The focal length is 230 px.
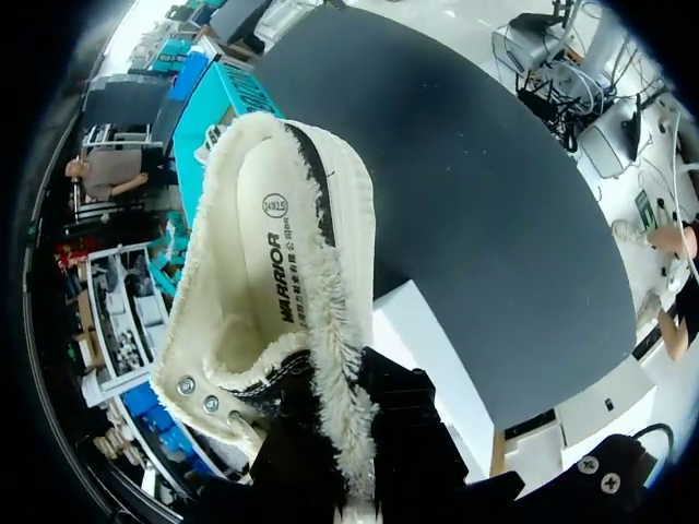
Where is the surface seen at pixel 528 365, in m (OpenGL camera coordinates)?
(0.303, -0.170, -0.298)

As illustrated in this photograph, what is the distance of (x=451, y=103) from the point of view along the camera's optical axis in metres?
0.285

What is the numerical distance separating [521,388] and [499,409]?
0.066 meters

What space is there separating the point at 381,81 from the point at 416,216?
275 millimetres

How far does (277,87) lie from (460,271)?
606mm

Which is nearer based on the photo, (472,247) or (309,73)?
(472,247)

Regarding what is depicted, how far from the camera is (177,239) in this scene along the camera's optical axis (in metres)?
1.136

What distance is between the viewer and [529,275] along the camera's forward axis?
285mm

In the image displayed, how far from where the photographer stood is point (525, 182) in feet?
0.860

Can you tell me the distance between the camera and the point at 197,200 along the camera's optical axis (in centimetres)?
46.3

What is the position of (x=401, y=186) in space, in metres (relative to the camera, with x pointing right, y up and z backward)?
(0.073, 0.135, -0.357)

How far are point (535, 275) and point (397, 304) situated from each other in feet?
0.754

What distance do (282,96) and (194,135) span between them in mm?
365

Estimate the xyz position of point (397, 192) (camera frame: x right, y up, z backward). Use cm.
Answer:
(6.7, 12.5, -36.2)

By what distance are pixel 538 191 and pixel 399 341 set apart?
0.303 meters

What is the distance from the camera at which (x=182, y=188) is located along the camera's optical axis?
1.453 ft

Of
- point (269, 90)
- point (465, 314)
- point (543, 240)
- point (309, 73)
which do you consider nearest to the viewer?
point (543, 240)

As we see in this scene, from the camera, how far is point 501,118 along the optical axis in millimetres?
254

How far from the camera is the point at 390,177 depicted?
363 millimetres

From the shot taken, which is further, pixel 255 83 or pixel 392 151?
pixel 255 83

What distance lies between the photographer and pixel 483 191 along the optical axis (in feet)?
0.978

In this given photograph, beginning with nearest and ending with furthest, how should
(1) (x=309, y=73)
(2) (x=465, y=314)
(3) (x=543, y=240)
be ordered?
(3) (x=543, y=240) < (2) (x=465, y=314) < (1) (x=309, y=73)

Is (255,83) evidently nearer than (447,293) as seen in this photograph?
No
